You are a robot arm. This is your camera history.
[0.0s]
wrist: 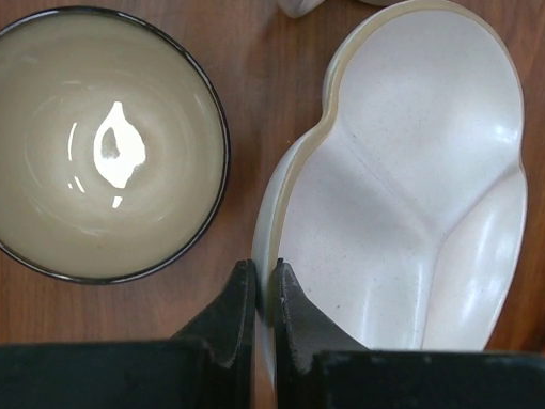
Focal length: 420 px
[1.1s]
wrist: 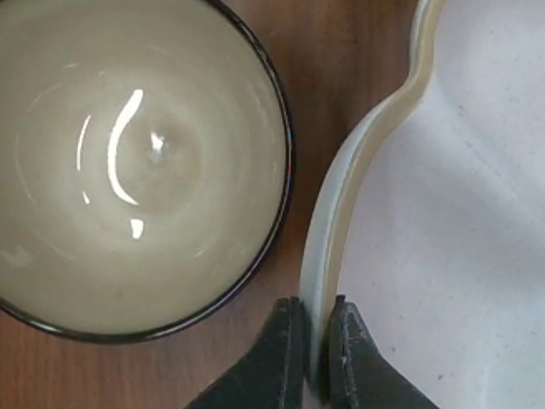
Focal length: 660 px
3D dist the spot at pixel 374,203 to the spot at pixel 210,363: 159 mm
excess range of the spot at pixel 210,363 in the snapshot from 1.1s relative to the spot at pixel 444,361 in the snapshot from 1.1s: 107 mm
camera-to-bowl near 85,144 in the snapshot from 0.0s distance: 247 mm
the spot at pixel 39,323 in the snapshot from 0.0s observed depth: 268 mm
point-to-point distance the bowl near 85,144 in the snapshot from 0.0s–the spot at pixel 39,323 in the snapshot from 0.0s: 122 mm
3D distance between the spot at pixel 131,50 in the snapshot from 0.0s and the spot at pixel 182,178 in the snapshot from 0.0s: 70 mm
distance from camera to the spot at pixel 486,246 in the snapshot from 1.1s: 182 mm
